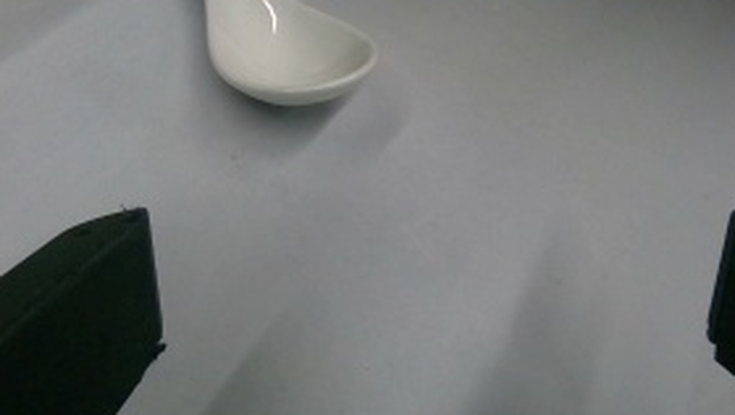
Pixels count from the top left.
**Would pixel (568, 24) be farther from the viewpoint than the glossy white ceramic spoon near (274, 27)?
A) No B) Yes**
B

